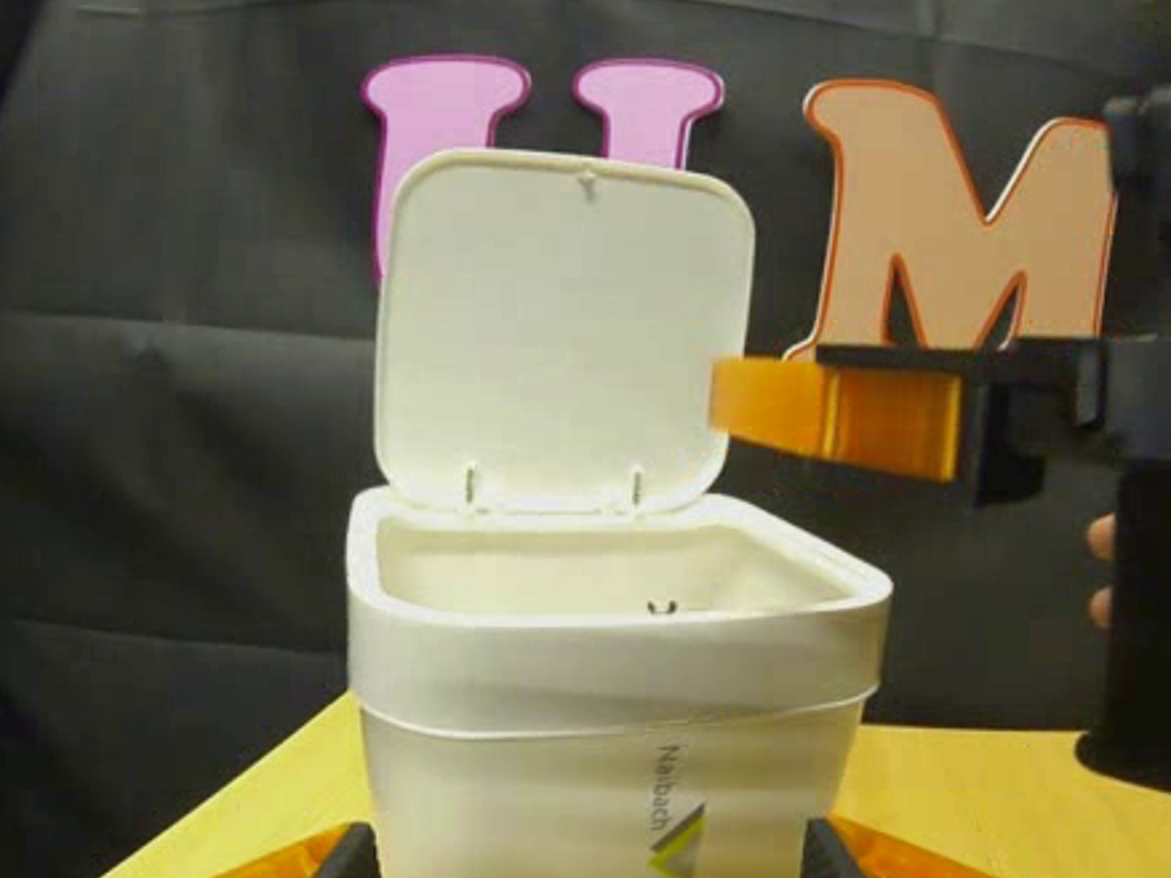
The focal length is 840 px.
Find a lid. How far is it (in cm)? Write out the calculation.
Pixel: (572, 262)
Edges: (381, 321), (740, 351)
Size in pixels = √((740 - 381)² + (351 - 321)²) = 360 px
Physical size ≈ 18.5 cm
Depth = focal length × physical size / size in pixels = 840 × 18.5 / 360 = 43.2 cm
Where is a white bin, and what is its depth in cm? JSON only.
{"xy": [620, 636], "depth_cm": 25.3}
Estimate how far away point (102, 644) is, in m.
0.742
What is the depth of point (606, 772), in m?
0.260
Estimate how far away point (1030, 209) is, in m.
0.647
